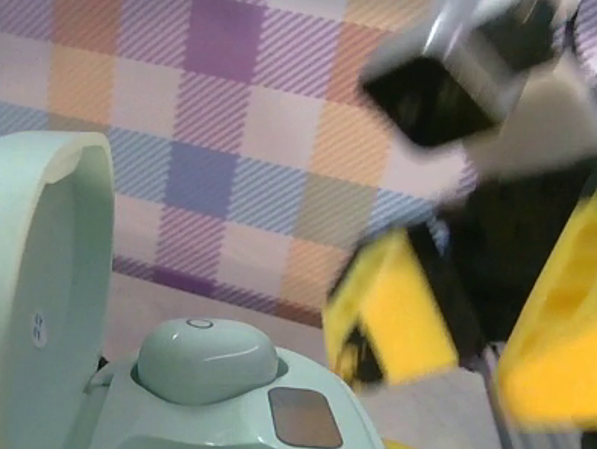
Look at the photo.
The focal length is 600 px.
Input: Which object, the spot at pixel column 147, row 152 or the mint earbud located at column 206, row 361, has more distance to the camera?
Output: The more distant is the spot at pixel column 147, row 152.
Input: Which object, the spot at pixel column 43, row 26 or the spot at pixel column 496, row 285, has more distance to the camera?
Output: The more distant is the spot at pixel column 43, row 26.
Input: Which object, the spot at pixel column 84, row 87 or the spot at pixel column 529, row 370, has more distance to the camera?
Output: The more distant is the spot at pixel column 84, row 87.
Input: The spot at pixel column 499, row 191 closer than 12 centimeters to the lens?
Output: No.
